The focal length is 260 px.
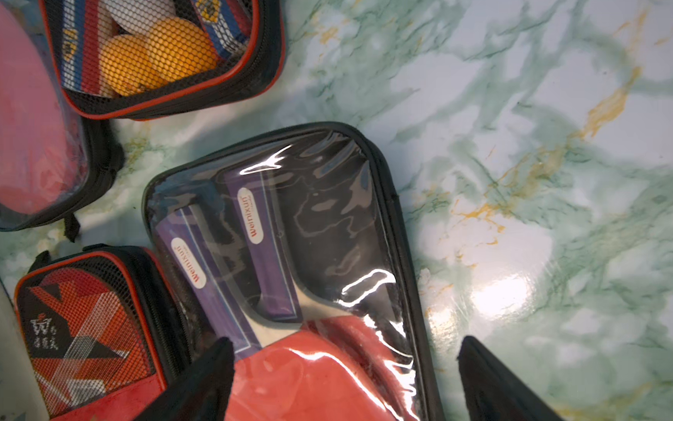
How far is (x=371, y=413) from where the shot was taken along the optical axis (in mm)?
152

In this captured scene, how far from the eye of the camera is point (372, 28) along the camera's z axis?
15.6 centimetres

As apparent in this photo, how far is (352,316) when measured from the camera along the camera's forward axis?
0.152 meters

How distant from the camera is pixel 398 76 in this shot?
155mm

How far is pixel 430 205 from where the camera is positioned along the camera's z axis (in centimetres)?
15.9

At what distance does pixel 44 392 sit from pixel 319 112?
325mm

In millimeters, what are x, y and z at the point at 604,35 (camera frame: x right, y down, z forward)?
(136, -83, 128)

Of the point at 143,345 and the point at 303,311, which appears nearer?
the point at 303,311

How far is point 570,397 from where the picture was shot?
0.151 meters

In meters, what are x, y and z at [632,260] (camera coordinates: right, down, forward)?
(0.157, 0.025, 0.136)

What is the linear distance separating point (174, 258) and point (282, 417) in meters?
0.120

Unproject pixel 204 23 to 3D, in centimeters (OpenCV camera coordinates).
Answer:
(-8.0, -10.7, 15.6)

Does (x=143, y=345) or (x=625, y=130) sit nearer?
(x=625, y=130)

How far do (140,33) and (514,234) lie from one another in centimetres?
25.9

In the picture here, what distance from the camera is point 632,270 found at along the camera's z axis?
136mm

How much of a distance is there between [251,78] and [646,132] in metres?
0.217

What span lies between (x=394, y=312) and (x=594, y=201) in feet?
0.394

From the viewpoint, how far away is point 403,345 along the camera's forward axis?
0.465 feet

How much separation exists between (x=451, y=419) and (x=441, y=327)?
0.058 meters

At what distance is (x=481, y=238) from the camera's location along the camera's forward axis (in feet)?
0.503

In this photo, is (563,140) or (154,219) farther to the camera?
(154,219)
